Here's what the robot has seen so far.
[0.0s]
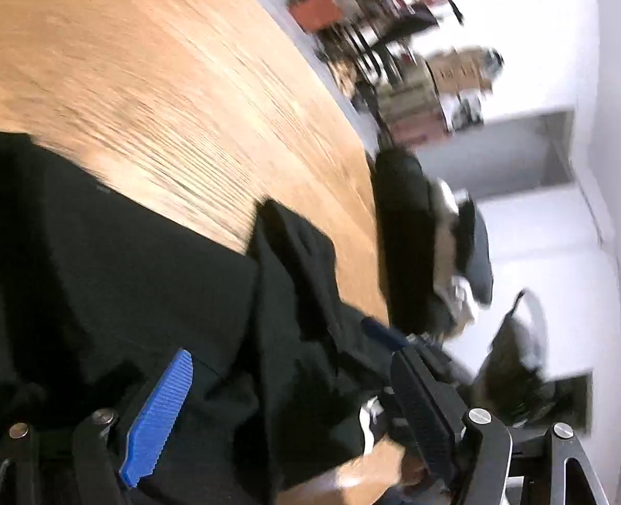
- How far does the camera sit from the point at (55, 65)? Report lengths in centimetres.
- 9.7 cm.
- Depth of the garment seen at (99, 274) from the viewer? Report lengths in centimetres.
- 11.1 cm.
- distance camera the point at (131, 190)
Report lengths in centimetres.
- 14.1 cm.
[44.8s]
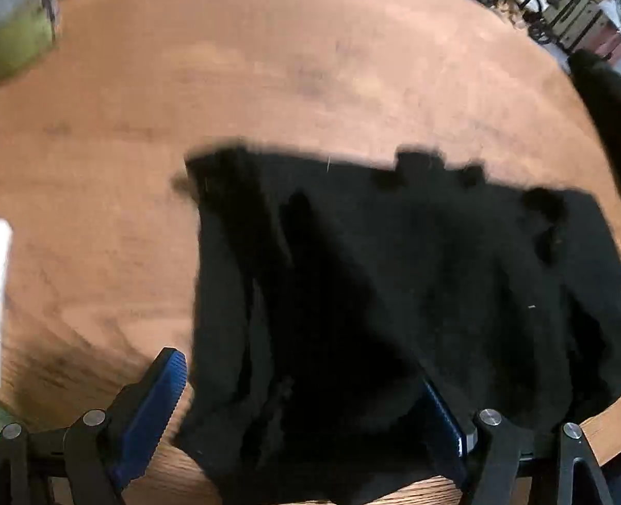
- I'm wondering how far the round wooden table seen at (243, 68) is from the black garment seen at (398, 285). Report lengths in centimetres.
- 17.7 cm.
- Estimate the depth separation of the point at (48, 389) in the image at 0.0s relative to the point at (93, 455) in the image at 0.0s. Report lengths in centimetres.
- 3.2 cm.
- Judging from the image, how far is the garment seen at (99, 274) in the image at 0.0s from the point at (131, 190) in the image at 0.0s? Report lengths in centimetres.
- 5.1 cm.
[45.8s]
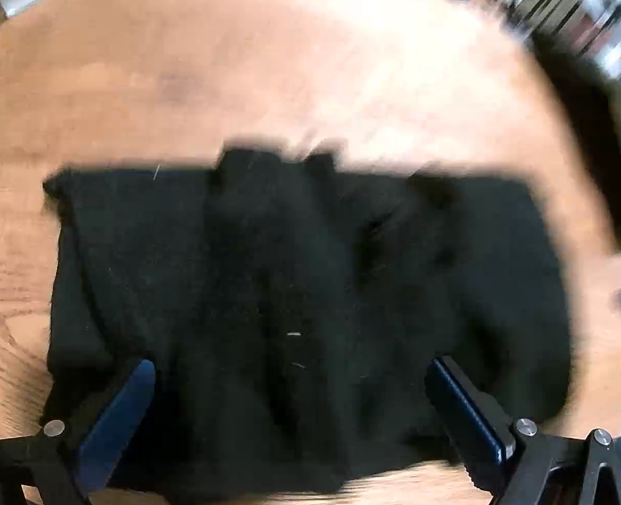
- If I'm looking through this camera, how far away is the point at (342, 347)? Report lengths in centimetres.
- 15.7 cm.
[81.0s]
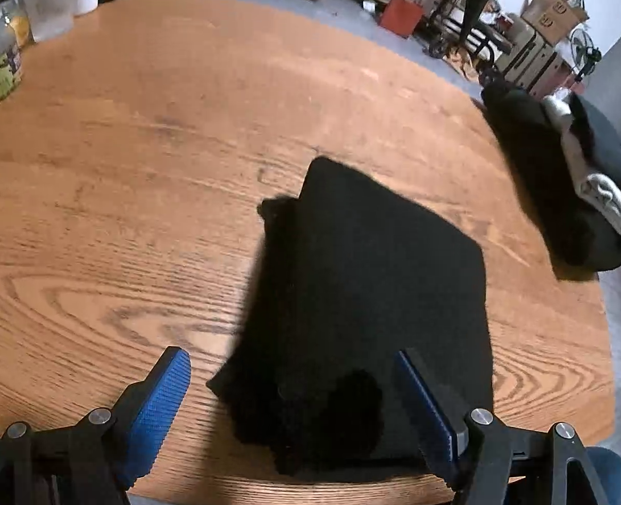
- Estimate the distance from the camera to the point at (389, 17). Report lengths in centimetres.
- 157.4 cm.
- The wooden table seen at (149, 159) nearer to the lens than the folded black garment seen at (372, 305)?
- No.
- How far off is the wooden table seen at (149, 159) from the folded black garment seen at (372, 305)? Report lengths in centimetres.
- 19.6 cm.
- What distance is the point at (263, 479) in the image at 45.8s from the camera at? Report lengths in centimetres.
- 12.8 cm.
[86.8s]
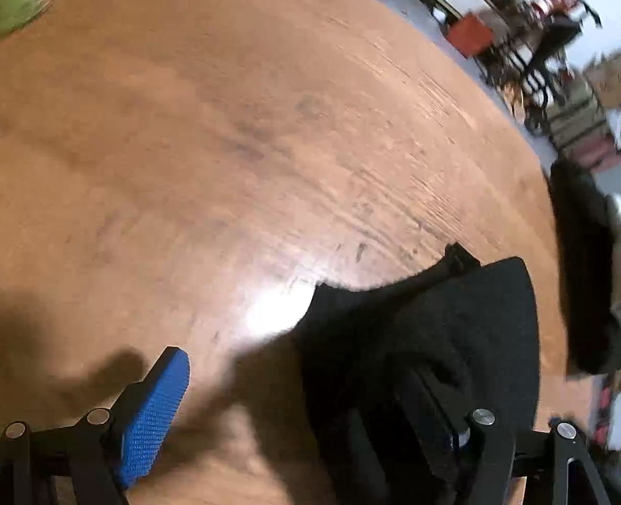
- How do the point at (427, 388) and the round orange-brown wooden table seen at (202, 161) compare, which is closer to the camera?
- The point at (427, 388).
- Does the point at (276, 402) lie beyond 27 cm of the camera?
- No.
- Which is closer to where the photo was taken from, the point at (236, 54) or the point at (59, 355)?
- The point at (59, 355).
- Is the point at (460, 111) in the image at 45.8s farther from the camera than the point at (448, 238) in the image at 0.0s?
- No.
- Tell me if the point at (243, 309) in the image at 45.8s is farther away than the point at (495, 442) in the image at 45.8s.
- Yes.
